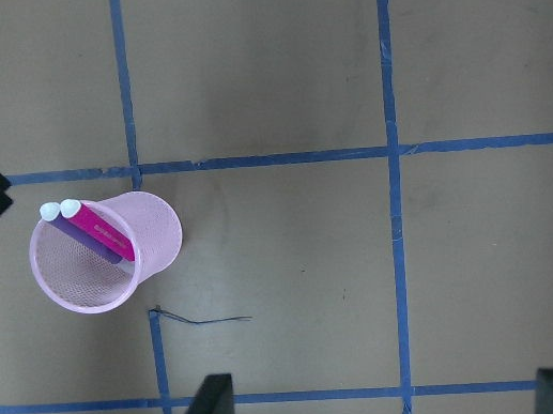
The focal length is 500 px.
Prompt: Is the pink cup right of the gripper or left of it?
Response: Relative to my fingers, the pink cup is on my left.

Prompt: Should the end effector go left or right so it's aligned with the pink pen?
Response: To grasp the pink pen, the jaws have to slide left.

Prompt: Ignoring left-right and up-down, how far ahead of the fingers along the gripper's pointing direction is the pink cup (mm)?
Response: The pink cup lies ahead of the gripper tips, along the gripper axis, by 263 millimetres.

